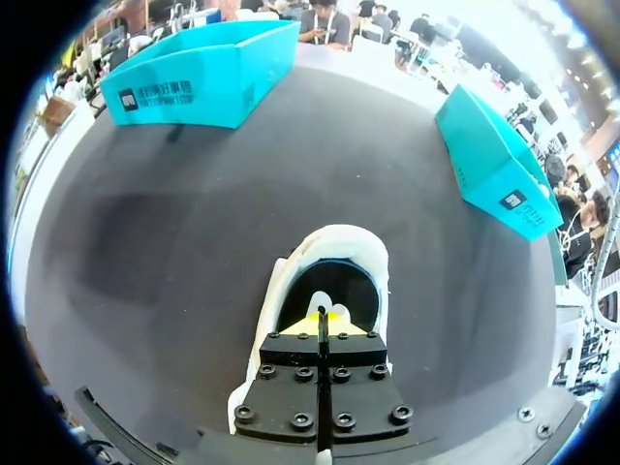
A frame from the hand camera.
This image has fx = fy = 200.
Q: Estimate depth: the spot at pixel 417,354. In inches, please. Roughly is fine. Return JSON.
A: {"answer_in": 8}
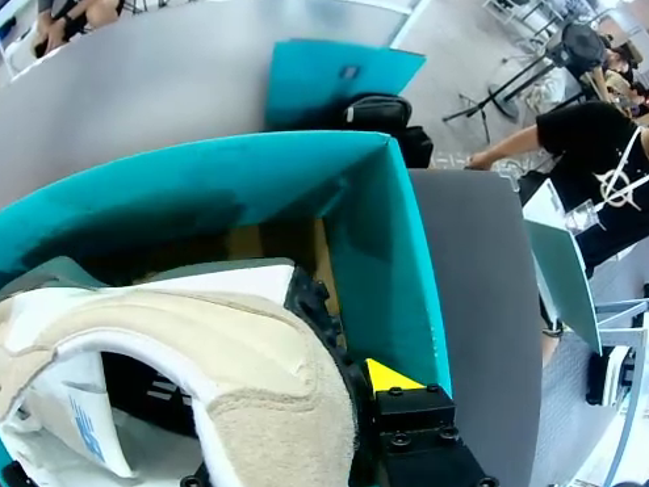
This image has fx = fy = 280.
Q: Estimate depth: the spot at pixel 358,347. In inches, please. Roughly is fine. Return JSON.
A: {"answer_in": 9}
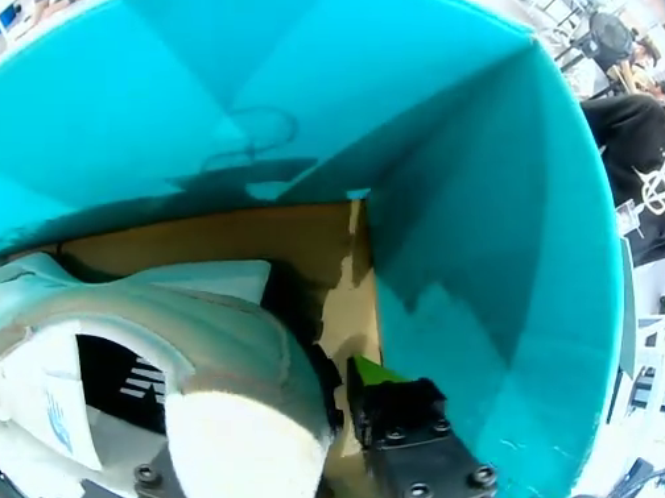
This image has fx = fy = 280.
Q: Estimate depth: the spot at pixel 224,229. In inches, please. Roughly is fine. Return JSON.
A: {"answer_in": 6}
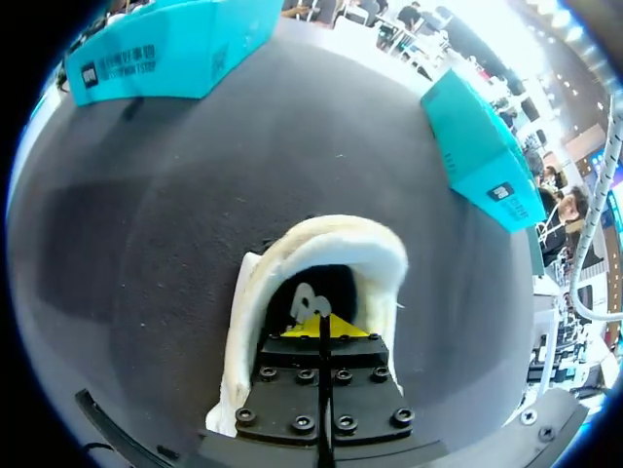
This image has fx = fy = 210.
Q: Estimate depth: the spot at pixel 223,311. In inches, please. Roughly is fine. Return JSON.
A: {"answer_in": 6}
